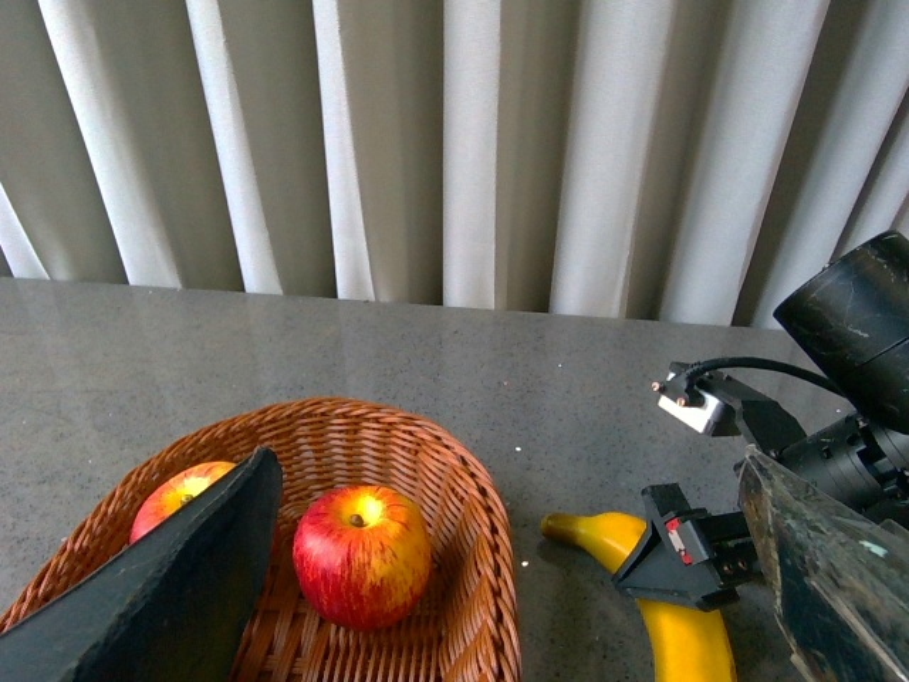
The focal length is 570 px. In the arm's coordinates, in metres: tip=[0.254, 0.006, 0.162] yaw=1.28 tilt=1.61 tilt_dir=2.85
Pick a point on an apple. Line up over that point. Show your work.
Apple: pixel (361, 539)
Going straight down, the gripper lands: below the image
Gap right in the image ≈ -0.050 m
Gap up in the image ≈ 0.128 m
Image right, in the arm's axes = (cos(yaw), sin(yaw)) = (cos(1.28), sin(1.28)) = (0.287, 0.958)
Image up, in the arm's axes = (-sin(yaw), cos(yaw)) = (-0.958, 0.287)
Move = gap right * image right + gap up * image up = -0.050 * (0.287, 0.958) + 0.128 * (-0.958, 0.287) = (-0.137, -0.011) m
Target = tip + move = (0.254, 0.006) + (-0.137, -0.011) = (0.117, -0.005) m
Distance to move = sqrt((-0.137)^2 + (-0.011)^2) = 0.137 m
Lined up already (within 0.02 m)? 0.137 >= 0.02, so no
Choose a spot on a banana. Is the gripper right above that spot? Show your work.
Banana: pixel (689, 642)
Going straight down, the gripper lands: below the image
Gap right in the image ≈ 0.121 m
Gap up in the image ≈ 0.106 m
Image right, in the arm's axes = (cos(yaw), sin(yaw)) = (cos(1.28), sin(1.28)) = (0.287, 0.958)
Image up, in the arm's axes = (-sin(yaw), cos(yaw)) = (-0.958, 0.287)
Move = gap right * image right + gap up * image up = 0.121 * (0.287, 0.958) + 0.106 * (-0.958, 0.287) = (-0.067, 0.146) m
Target = tip + move = (0.254, 0.006) + (-0.067, 0.146) = (0.187, 0.152) m
Distance to move = sqrt((-0.067)^2 + 0.146^2) = 0.161 m
Lined up (within 0.02 m)? 0.161 >= 0.02, so no
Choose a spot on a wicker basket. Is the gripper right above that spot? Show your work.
Wicker basket: pixel (330, 441)
Going straight down, the gripper lands: below the image
Gap right in the image ≈ -0.090 m
Gap up in the image ≈ 0.249 m
Image right, in the arm's axes = (cos(yaw), sin(yaw)) = (cos(1.28), sin(1.28)) = (0.287, 0.958)
Image up, in the arm's axes = (-sin(yaw), cos(yaw)) = (-0.958, 0.287)
Move = gap right * image right + gap up * image up = -0.090 * (0.287, 0.958) + 0.249 * (-0.958, 0.287) = (-0.264, -0.015) m
Target = tip + move = (0.254, 0.006) + (-0.264, -0.015) = (-0.010, -0.009) m
Distance to move = sqrt((-0.264)^2 + (-0.015)^2) = 0.264 m
Lined up (within 0.02 m)? 0.264 >= 0.02, so no
